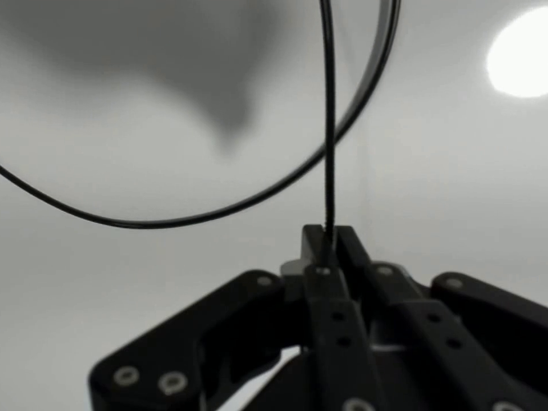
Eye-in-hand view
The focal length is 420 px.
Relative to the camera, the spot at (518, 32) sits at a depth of 194 mm.
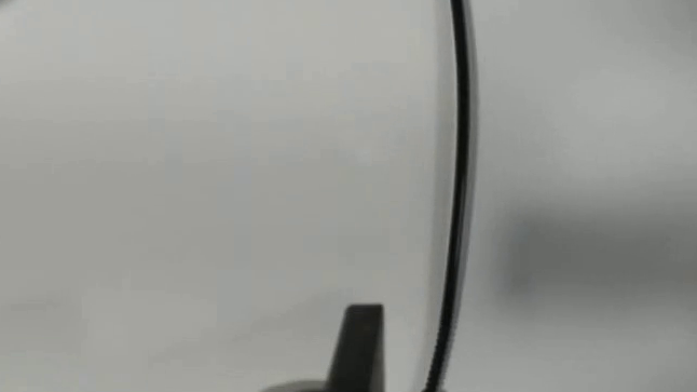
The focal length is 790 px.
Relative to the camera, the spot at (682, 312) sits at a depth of 251 mm.
